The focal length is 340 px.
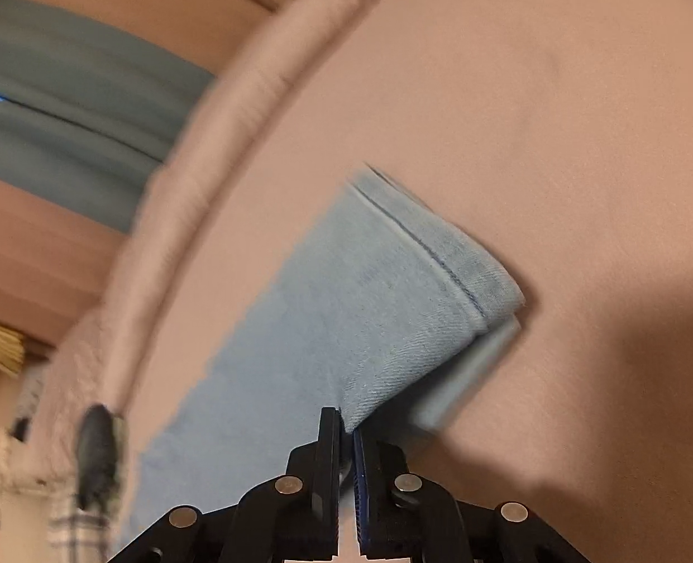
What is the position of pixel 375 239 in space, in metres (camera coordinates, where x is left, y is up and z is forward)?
(-0.014, 0.020, 0.161)

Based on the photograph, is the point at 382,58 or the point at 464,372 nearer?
the point at 464,372

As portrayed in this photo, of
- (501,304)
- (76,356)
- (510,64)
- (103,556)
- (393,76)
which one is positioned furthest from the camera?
(76,356)

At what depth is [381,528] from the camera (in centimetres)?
6.1

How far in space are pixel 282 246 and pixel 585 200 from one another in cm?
20.6

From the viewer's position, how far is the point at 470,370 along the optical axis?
0.352 ft

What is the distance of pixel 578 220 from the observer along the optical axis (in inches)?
3.83

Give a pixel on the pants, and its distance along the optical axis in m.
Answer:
[400, 302], 0.131 m

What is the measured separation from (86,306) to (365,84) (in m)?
1.642

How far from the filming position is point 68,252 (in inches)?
45.82

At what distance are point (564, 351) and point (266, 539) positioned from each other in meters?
0.095

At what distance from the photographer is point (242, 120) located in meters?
0.518

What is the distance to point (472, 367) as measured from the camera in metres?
0.107

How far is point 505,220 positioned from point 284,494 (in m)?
0.118

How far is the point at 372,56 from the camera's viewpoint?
307 mm

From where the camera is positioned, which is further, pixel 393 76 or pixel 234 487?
pixel 393 76

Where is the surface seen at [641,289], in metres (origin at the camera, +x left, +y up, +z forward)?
(-0.087, 0.001, 0.074)

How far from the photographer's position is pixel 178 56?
3.270 feet
